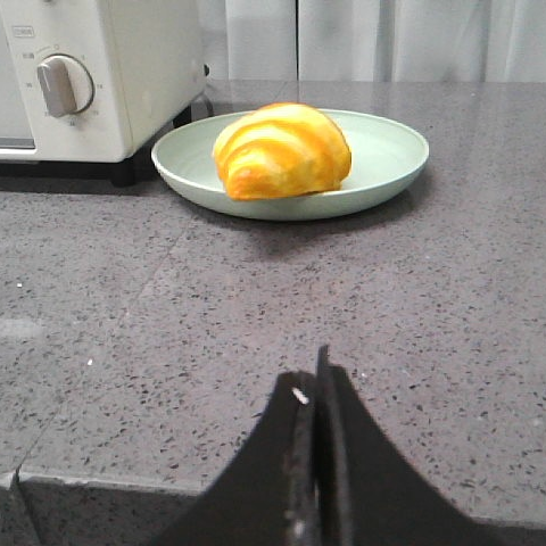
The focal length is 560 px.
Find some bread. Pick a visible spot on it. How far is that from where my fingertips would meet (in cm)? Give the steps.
Where the fingertips would meet: at (316, 413), depth ~ 11.7 cm
Bread: at (284, 150), depth ~ 29.9 cm
Forward = object depth - fingertip depth = 29.9 - 11.7 = 18.2 cm
Right of the fingertips ~ -1.2 cm
Down from the fingertips ~ -9.0 cm
Total distance = sqrt(forward**2 + right**2 + down**2) = sqrt(18.2**2 + (-1.2)**2 + (-9.0)**2) = 20.3 cm
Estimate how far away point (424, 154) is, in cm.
38.5
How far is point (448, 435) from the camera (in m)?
0.20
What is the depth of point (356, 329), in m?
0.26
